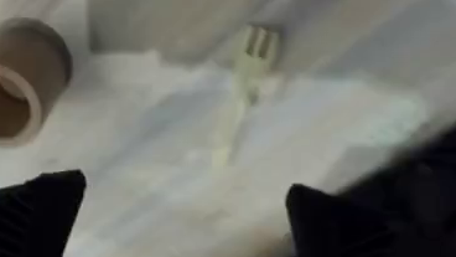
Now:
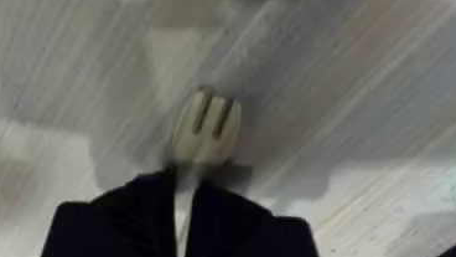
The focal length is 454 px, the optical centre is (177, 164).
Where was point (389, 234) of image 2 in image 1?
[331, 157]
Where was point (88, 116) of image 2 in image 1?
[168, 29]
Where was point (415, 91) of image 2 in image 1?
[365, 58]
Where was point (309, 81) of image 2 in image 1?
[307, 37]
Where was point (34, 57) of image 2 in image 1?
out of view
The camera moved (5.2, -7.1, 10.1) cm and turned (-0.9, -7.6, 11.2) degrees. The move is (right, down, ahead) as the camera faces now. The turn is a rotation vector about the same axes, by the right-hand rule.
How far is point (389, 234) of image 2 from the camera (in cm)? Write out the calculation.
In image 1: (331, 157)
Lens distortion: small
With the camera's turn undone = (331, 157) rotated by (0.9, 7.6, -11.2) degrees = (396, 112)
Parallax in y = 112 - 234 = -122 px
Pixels from centre = 112 - 164 = -52 px
Depth = (focal length × move down - pixels from centre × move ahead) / parallax = (454 × (-7.1) - (-52) × 10.1) / (-122) = (-3223.4 - (-525.2)) / (-122) = -2698.2 / (-122) = 22.1 cm
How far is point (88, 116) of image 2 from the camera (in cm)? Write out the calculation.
In image 1: (168, 29)
Lens distortion: small
With the camera's turn undone = (168, 29) rotated by (0.9, 7.6, -11.2) degrees = (201, 19)
Parallax in x = 201 - 88 = 113 px
Pixels from centre = 201 - 177 = 24 px
Depth = (focal length × move right - pixels from centre × move ahead) / parallax = (454 × 5.2 - 24 × 10.1) / 113 = (2360.8 - 242.4) / 113 = 2118.4 / 113 = 18.7 cm
